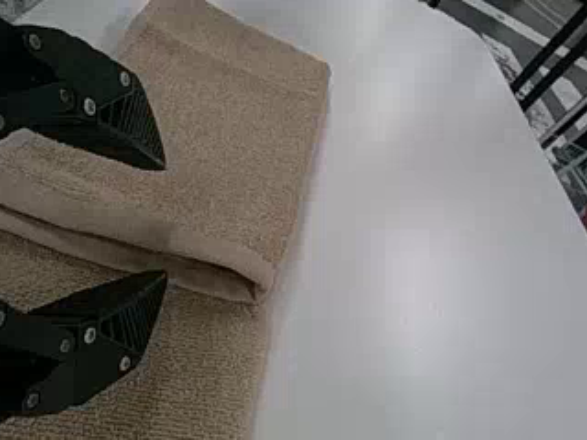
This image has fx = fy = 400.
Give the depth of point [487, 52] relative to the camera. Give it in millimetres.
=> 734 mm
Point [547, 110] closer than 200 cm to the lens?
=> no
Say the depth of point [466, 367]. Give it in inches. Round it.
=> 10 in
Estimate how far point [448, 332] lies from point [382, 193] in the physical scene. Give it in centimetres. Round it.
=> 13 cm
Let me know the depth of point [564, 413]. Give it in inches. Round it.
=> 11 in
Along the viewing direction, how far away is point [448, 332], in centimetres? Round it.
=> 27 cm
